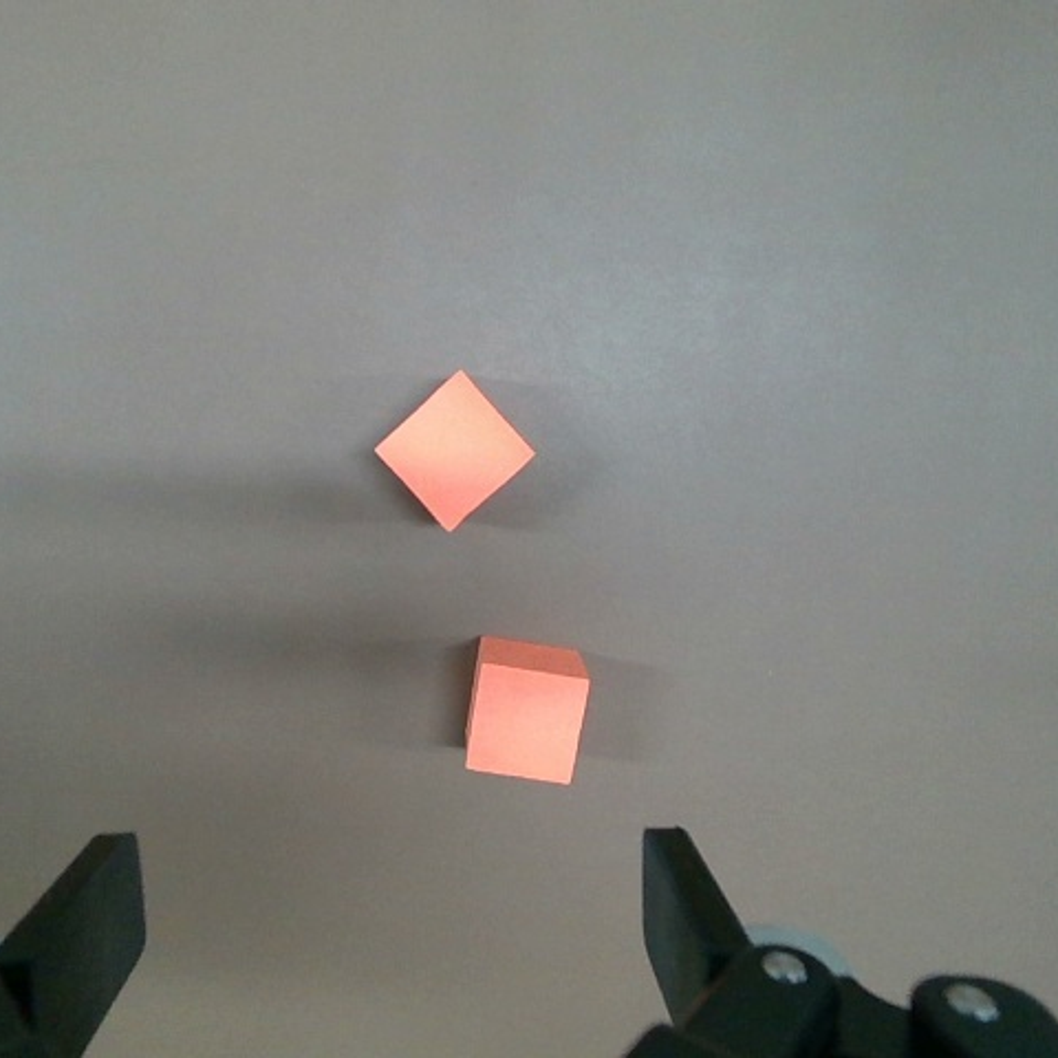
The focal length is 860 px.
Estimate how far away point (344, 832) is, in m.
0.541
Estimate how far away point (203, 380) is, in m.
0.501
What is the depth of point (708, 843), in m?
0.534
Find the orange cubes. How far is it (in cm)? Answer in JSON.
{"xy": [527, 706], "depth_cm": 46.3}
